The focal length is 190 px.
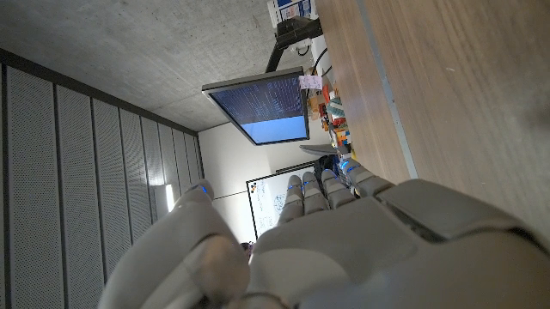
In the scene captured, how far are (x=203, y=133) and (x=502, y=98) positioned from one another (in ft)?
9.053

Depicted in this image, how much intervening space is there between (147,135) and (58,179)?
75.5 cm

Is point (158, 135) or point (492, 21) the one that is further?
point (158, 135)

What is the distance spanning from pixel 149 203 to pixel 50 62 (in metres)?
1.054

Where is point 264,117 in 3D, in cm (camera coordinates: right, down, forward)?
(-5.6, -20.7, 91.4)

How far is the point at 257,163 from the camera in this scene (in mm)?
2401

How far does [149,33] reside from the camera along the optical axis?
1116mm

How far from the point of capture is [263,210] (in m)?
2.080

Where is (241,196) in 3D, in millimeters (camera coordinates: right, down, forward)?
(-433, 377, 2367)

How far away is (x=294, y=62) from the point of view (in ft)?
5.561

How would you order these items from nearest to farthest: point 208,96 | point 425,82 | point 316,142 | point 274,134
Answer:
point 425,82 < point 208,96 < point 274,134 < point 316,142

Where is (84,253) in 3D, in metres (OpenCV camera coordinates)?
(-1.176, 0.507, 1.171)

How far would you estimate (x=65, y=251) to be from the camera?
108.7 cm

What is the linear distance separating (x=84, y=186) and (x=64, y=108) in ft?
1.556

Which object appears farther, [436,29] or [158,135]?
[158,135]

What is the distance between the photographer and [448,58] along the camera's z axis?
0.482 ft

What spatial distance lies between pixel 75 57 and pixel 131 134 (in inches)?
23.63

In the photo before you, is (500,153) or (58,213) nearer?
(500,153)

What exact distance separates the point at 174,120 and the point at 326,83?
1944mm

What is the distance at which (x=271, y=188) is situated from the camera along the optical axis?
208.8 centimetres

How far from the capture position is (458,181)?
6.51 inches

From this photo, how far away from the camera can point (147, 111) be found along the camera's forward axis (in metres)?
1.855

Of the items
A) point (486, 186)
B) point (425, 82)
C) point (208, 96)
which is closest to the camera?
point (486, 186)
